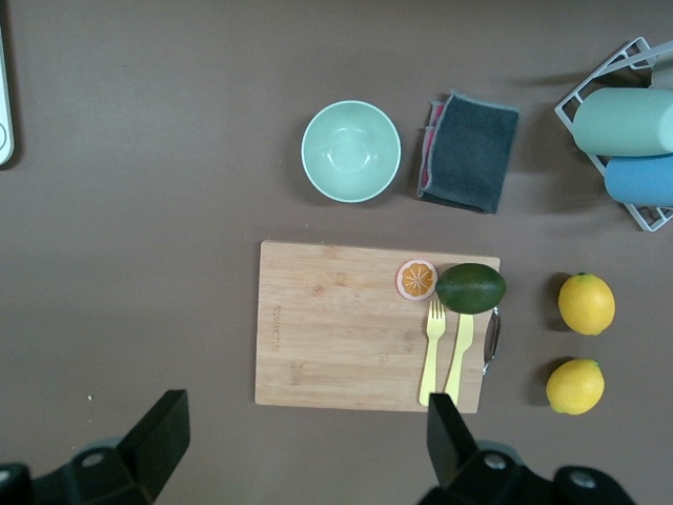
the point at (223,33) depth value	20.2 inches
the point at (561,480) → the point at (434,128) length	19.1 inches
the point at (546,95) depth (from camera)	21.3 inches
camera range to the point at (434,128)	20.7 inches
measured depth of the point at (561,480)	3.8 inches
camera range to the point at (656,289)	23.3 inches
